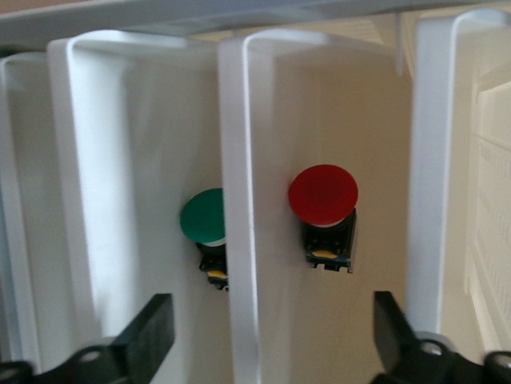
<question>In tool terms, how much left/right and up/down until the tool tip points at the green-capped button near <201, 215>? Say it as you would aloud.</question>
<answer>Five centimetres to the left, then three centimetres up</answer>
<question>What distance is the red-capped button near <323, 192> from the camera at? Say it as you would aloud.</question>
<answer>Twenty centimetres</answer>
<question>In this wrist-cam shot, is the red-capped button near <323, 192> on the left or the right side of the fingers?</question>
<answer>Right</answer>
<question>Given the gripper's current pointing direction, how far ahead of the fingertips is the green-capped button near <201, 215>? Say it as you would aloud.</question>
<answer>Five centimetres</answer>
